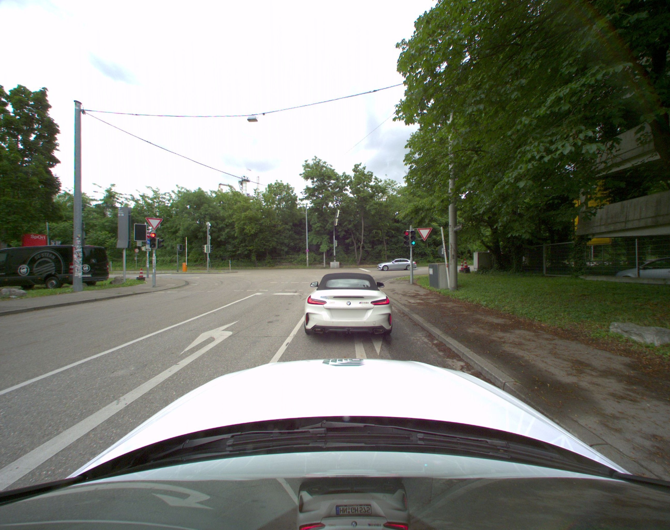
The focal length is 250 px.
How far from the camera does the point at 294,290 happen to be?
43.5 ft

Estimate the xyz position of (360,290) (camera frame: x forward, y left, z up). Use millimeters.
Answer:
(5182, -429, -542)

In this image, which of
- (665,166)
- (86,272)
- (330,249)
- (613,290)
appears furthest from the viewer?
(330,249)

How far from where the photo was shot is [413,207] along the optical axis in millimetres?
16662

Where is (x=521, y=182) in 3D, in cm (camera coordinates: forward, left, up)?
(411, -298, 131)

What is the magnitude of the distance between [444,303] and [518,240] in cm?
1023

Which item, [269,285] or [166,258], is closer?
[269,285]

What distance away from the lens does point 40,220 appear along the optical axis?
1853cm

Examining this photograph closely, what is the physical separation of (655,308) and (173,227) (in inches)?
2108

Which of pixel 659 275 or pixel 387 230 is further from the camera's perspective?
pixel 387 230

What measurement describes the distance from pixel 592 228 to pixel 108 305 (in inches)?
825

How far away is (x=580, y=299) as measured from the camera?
23.6ft

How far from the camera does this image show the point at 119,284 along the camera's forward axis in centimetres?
1501

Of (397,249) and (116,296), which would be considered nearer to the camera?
(116,296)

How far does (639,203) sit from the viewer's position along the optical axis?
32.8 feet

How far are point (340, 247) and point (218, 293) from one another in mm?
29712

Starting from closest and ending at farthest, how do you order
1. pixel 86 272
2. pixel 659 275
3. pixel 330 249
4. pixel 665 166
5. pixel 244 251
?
pixel 665 166 < pixel 659 275 < pixel 86 272 < pixel 244 251 < pixel 330 249

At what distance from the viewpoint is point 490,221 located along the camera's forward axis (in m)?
16.6

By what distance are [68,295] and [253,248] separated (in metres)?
28.1

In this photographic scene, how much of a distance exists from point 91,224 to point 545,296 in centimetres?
6648

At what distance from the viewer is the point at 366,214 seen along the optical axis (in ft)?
130

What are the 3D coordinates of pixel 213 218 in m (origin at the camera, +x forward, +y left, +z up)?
(41.36, 20.79, 7.38)

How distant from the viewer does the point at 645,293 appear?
709 cm
